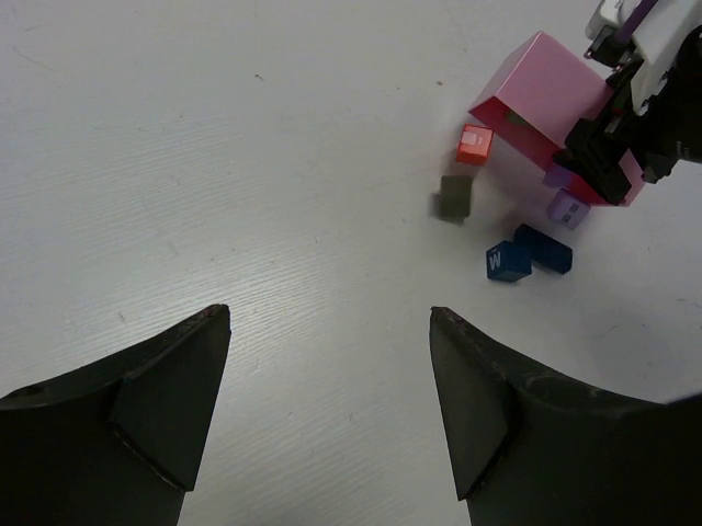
Which way should someone move the pink box at (544, 84) so it appears centred left-to-right in the photo, with the camera unchanged? Return JSON.
=> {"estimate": "left"}
Given a 0.018m finger opening, is the purple block at (566, 210) too wide? Return JSON.
=> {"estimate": true}
In the image, is the pink box at (544, 84) up or down from the purple block at (566, 210)? Return JSON.
=> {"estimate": "up"}
